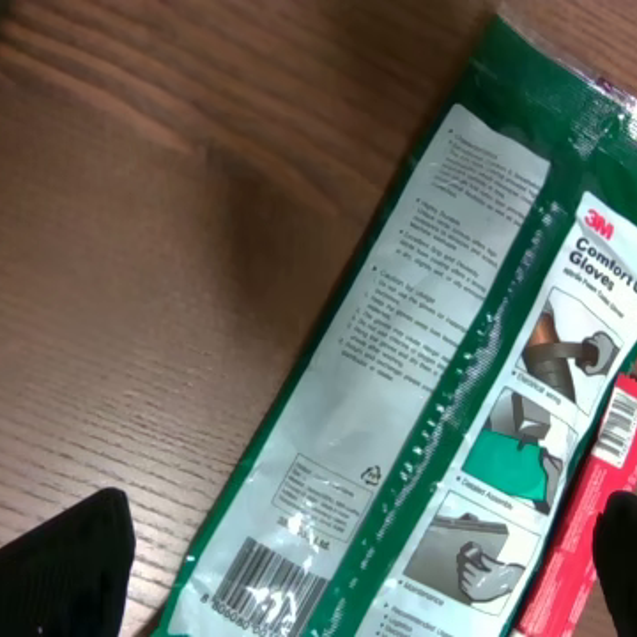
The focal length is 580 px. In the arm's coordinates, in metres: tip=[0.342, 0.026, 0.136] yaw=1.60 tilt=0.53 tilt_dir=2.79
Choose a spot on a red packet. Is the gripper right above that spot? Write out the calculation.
Red packet: pixel (551, 611)
Where the gripper would land: (285, 414)
Offset right in the image ≈ 0.116 m
Offset up in the image ≈ -0.088 m
Image right, in the arm's axes = (cos(yaw), sin(yaw)) = (cos(1.60), sin(1.60)) = (-0.029, 1.000)
Image up, in the arm's axes = (-sin(yaw), cos(yaw)) = (-1.000, -0.029)
Move = offset right × image right + offset up × image up = 0.116 × (-0.029, 1.000) + (-0.088) × (-1.000, -0.029) = (0.085, 0.119) m
New position = tip + move = (0.342, 0.026) + (0.085, 0.119) = (0.427, 0.145) m
Distance to move = √(0.085² + 0.119²) = 0.146 m
Lined up (within 0.02 m)? 0.146 ≥ 0.02, so no
